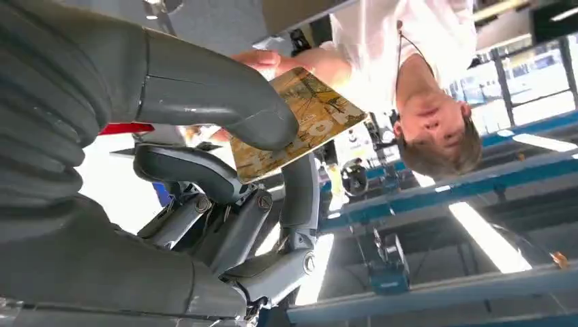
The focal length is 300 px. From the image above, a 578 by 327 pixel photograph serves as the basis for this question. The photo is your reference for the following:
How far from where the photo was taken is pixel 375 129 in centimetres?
221.5
